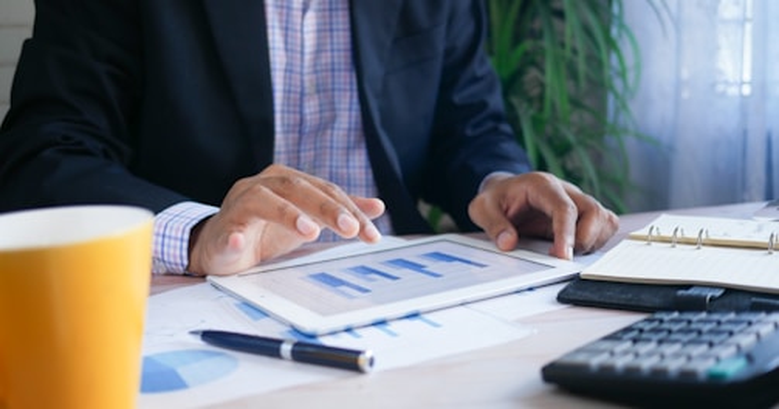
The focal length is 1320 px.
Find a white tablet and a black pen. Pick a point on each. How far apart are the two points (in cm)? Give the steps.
White tablet: pixel (391, 281), depth: about 101.0 cm
Black pen: pixel (290, 349), depth: about 84.5 cm
Difference across the image: about 7.3 cm
Depth difference = 101.0 - 84.5 = 16.5 cm
Total distance = sqrt(difference across the image^2 + depth difference^2) = sqrt(7.3^2 + 16.5^2) = 18.0 cm
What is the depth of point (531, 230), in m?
1.190
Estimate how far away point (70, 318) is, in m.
0.712
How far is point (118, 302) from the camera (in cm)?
72.4
